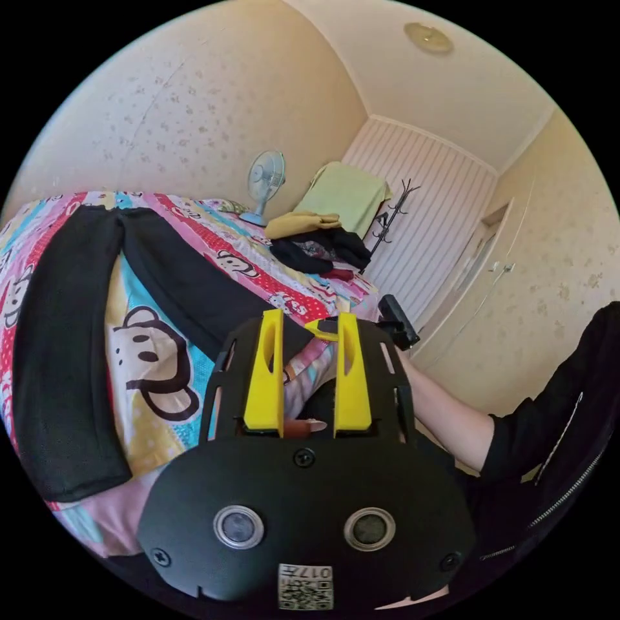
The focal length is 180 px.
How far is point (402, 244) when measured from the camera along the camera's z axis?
2.165m

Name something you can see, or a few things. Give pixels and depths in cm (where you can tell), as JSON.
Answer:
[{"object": "black pants", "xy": [64, 336]}, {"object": "coat rack", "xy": [396, 209]}, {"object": "small fan", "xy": [266, 174], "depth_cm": 113.9}, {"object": "cartoon bedspread", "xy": [155, 361], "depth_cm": 19.7}]

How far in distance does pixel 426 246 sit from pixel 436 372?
1.691 m

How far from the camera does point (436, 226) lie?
1.898 meters

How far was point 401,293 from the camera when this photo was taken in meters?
2.308

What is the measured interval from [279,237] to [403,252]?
1969mm

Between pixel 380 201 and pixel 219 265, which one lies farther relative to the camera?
pixel 380 201

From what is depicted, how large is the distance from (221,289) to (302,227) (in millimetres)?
543

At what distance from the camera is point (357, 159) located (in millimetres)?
2086

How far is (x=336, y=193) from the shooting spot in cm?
203.5

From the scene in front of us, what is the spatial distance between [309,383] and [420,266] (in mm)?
2430

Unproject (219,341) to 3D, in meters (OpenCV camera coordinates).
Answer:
(-0.155, 0.041, 0.280)

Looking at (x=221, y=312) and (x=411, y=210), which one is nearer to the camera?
(x=221, y=312)

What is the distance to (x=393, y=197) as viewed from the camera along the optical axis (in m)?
2.043

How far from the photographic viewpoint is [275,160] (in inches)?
41.94

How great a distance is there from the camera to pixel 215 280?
1.310 feet

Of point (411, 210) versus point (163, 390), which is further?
point (411, 210)

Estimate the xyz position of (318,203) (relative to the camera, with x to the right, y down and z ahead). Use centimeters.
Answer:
(8.2, -147.1, 212.5)
